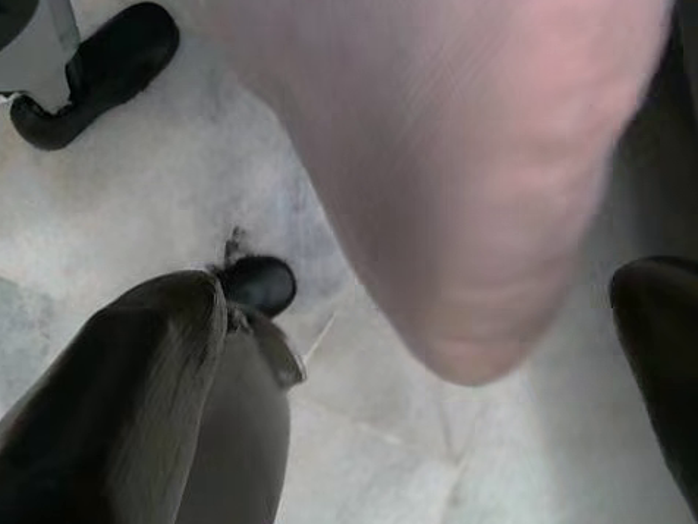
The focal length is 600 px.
Q: How far off is point [123, 116] from whoever took this picture? [centimeters]
A: 61.0 cm
Q: Tell me the distance from the viewpoint to point [285, 285]. [centimeters]
A: 59.7 cm
Q: Between point [90, 225] and point [98, 157], what's the distance? [centimeters]
A: 7.1 cm
Q: quick q: point [90, 225] under 30 cm from the cam? Reply YES or NO.
A: NO
